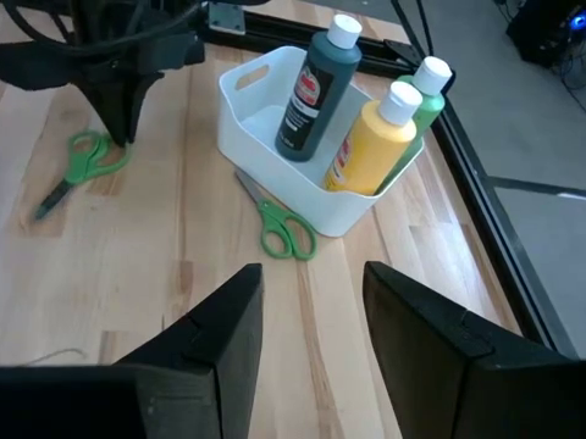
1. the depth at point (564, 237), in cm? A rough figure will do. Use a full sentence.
Point (564, 237) has a depth from the camera of 202 centimetres.
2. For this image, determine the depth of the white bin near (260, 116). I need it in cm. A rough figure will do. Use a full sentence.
Along the camera's viewing axis, the white bin near (260, 116) is 49 centimetres out.
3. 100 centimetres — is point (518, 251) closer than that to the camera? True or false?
true
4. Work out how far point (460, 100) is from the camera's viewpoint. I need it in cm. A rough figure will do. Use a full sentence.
In camera coordinates, point (460, 100) has a depth of 249 centimetres.
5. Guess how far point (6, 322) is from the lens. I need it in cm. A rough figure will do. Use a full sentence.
Point (6, 322) lies at roughly 28 centimetres from the camera.
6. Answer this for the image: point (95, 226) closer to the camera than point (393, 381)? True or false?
false
